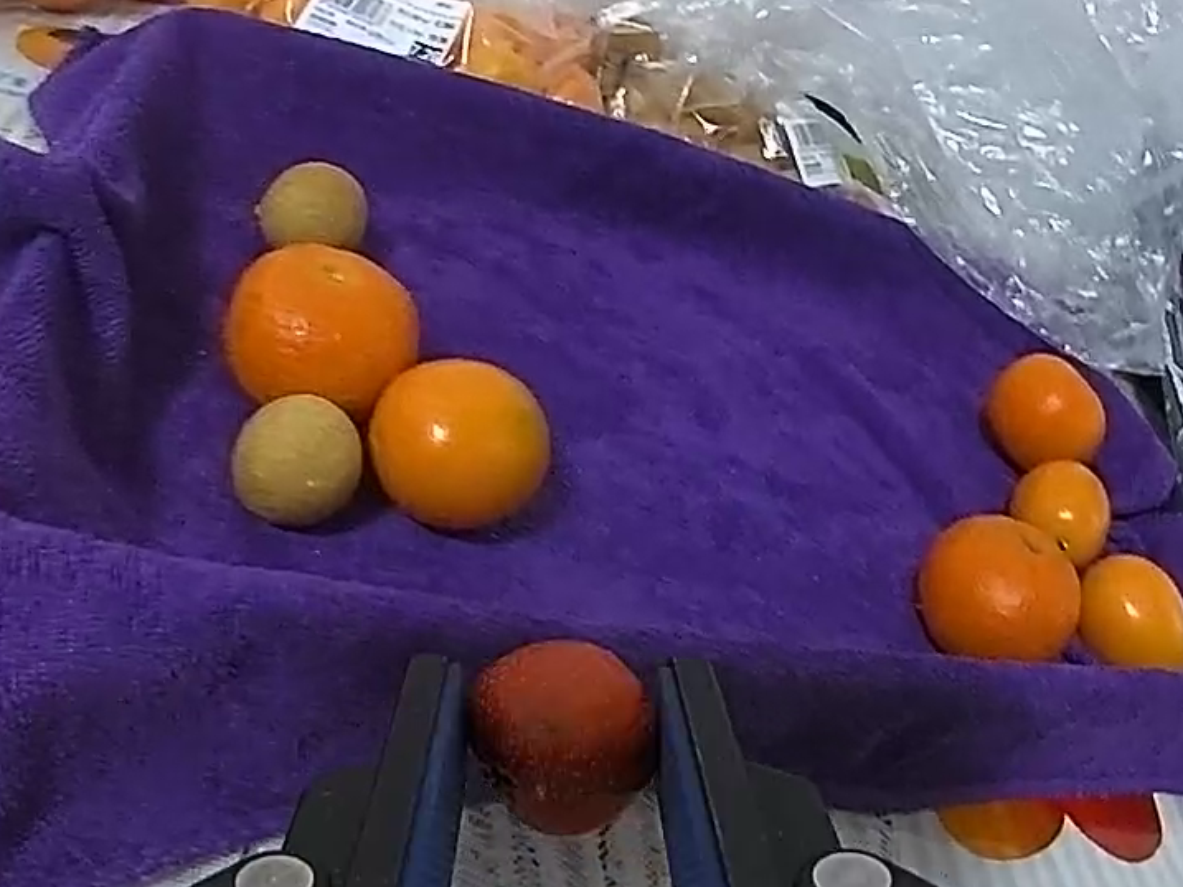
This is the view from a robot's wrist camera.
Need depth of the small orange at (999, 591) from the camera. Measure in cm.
21.6 centimeters
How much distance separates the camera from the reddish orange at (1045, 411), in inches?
11.8 inches
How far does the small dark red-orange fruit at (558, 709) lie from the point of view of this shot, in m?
0.114 meters
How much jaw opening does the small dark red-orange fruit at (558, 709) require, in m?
0.021 meters
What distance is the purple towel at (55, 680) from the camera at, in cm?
11.6 centimeters
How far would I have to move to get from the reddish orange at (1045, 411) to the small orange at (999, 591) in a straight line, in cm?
11.0 centimeters
